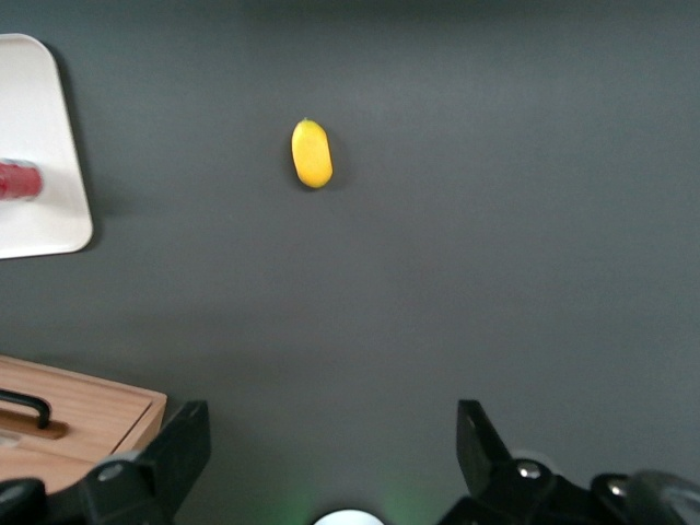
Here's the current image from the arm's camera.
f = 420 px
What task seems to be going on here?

The gripper may be about to pick up one of the objects, but the exact task isn't clear.

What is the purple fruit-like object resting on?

It's yellow, not purple, and rests on a dark grey surface.

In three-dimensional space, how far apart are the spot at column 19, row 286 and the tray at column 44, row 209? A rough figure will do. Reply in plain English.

In the real scene, the spot at column 19, row 286 and the tray at column 44, row 209 are separated by 4 inches, point to point.

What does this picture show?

A robot gripper's view of a dark grey surface with a yellow mango-like fruit, a white tray holding a red object, and part of a wooden box with a black handle.

